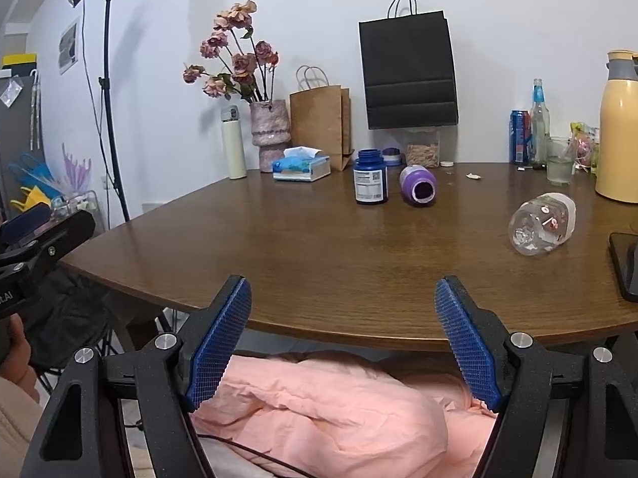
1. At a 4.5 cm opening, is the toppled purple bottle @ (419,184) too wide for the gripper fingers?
yes
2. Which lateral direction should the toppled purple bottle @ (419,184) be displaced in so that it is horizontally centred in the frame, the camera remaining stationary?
left
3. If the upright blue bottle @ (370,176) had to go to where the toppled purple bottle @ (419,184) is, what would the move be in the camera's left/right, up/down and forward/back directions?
right by 8.7 cm, down by 1.5 cm, back by 2.9 cm
